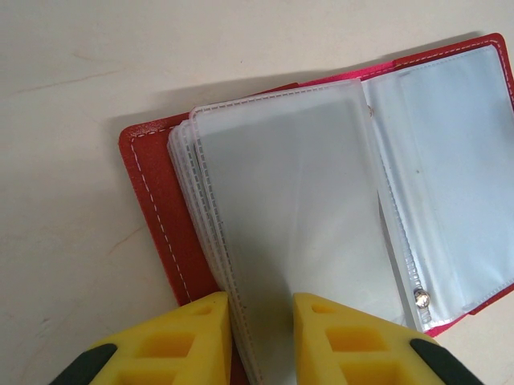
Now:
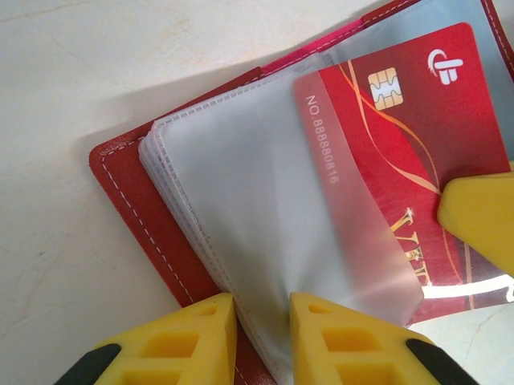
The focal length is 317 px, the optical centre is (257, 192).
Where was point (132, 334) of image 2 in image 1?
on the gripper
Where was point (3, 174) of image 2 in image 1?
[16, 238]
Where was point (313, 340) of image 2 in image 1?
on the gripper
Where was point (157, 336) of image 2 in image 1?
on the gripper
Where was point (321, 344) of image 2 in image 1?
on the gripper
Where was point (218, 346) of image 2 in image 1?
on the gripper
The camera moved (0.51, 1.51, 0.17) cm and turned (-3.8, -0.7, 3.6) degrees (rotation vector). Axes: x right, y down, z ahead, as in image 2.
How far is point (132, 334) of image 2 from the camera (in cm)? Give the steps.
Match in image 1: it moves with the camera, so can't triangulate
Depth ≈ 6.8 cm
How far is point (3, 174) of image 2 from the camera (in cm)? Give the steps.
Match in image 1: (16, 238)
Lens distortion: small
With the camera's turn undone = (16, 238) rotated by (3.8, 0.7, -3.6) degrees = (27, 231)
Disparity in y = 231 − 174 = 57 px
Pixels from centre = 231 − 192 = 39 px
Depth = (focal length × move down − pixels from centre × move ahead) / disparity = (317 × 1.51 − 39 × 0.17) / 57 = (478.67 − 6.63) / 57 = 472.04 / 57 = 8.3 cm
